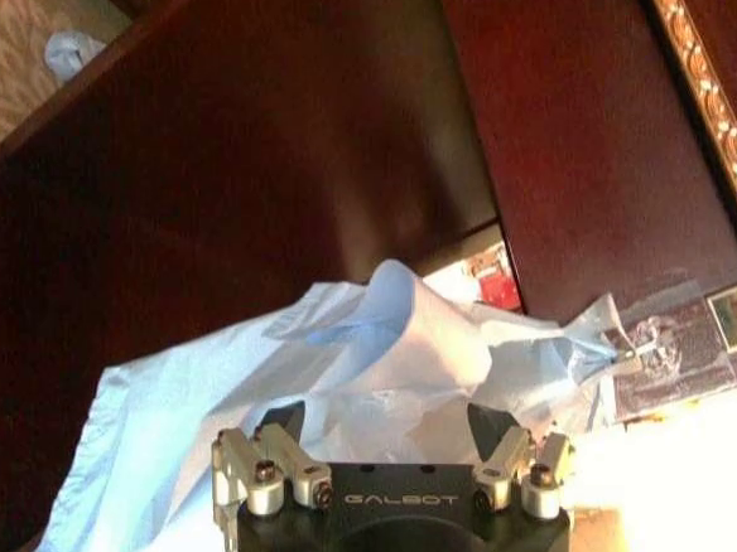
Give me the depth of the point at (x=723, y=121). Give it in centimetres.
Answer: 25.3 centimetres
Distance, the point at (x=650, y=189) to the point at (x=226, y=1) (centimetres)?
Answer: 43.4 centimetres
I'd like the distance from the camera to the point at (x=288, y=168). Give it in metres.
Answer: 0.718 metres
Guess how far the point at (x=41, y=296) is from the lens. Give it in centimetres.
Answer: 55.2 centimetres
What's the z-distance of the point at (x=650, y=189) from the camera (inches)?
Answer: 10.5 inches
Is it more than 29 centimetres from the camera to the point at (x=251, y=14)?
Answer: Yes
